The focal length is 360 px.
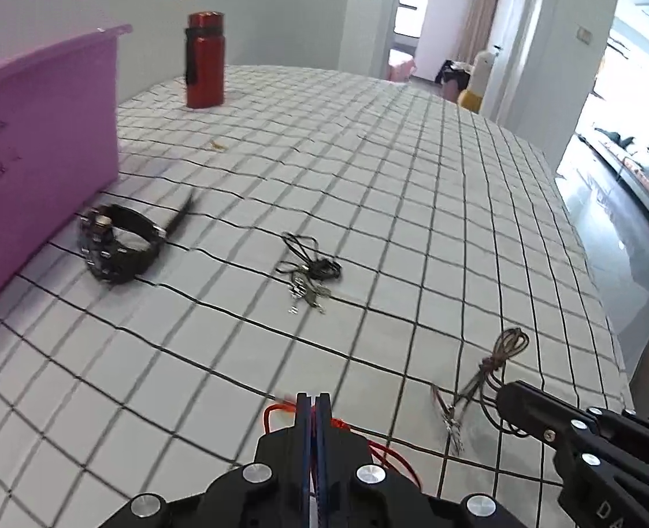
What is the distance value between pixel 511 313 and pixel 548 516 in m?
0.178

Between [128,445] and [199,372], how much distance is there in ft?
0.212

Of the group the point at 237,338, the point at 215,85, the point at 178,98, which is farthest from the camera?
the point at 178,98

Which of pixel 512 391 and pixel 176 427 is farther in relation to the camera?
pixel 176 427

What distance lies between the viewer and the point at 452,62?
3.790 m

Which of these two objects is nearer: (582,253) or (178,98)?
(582,253)

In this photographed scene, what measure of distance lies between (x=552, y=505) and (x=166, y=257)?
0.348 m

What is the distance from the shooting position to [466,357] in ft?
0.795

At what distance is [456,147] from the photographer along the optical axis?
0.582 metres

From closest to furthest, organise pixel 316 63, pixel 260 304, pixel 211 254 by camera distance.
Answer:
1. pixel 260 304
2. pixel 211 254
3. pixel 316 63

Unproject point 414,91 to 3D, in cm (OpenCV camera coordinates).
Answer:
(25.5, -50.0, 90.9)

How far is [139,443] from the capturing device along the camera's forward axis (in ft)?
0.531

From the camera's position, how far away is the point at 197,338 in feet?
0.729

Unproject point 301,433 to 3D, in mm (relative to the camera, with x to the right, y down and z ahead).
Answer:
(-6, 48, 93)

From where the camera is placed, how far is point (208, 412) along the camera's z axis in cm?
18.5

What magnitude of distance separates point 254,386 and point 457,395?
13.5 centimetres

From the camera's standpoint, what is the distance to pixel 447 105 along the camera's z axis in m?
0.846

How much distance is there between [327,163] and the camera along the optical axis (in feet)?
1.431

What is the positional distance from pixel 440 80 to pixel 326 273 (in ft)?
16.075

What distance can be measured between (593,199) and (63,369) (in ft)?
15.093

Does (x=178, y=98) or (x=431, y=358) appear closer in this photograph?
(x=431, y=358)

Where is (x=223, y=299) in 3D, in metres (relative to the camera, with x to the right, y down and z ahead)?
(-0.073, 0.025, 0.250)

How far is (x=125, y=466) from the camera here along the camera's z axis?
14.9cm
